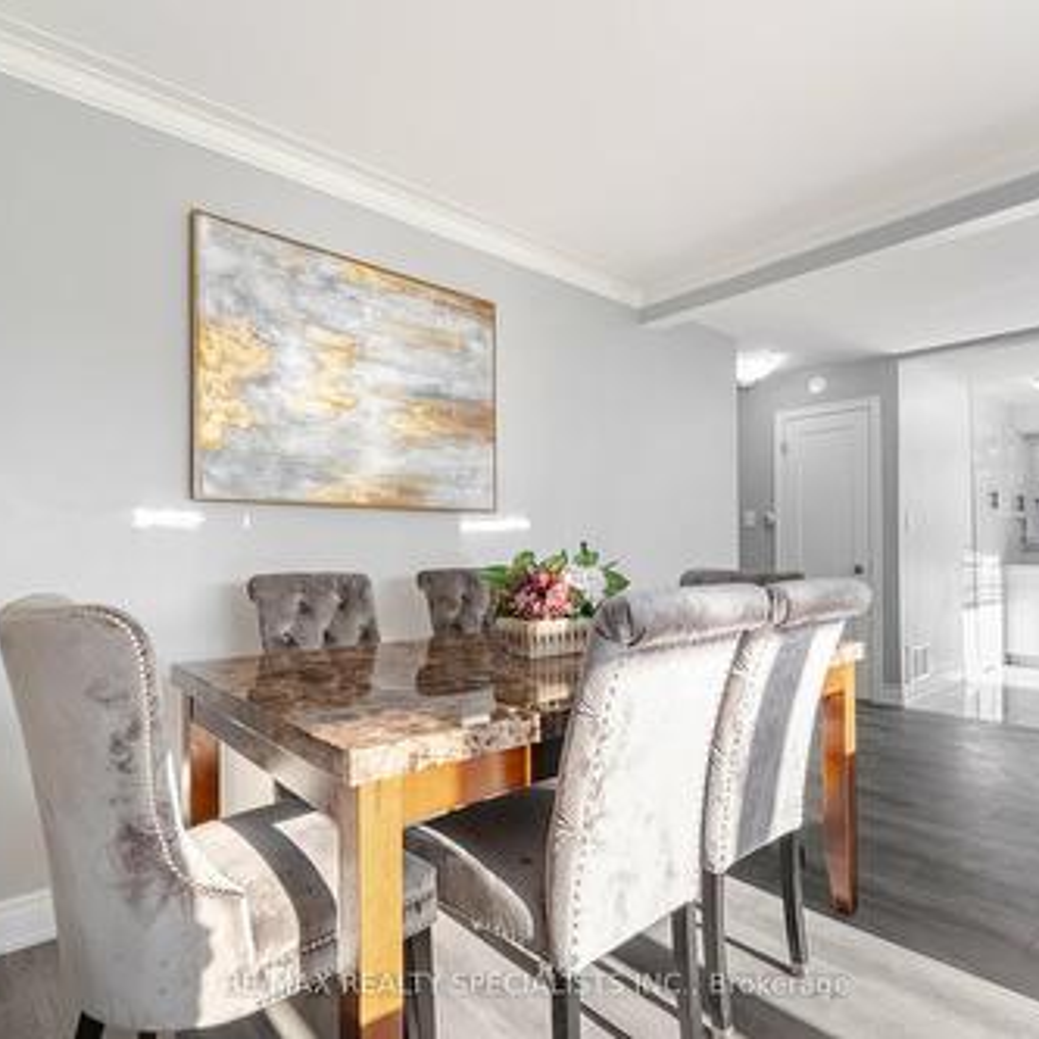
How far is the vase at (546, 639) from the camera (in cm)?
190.9
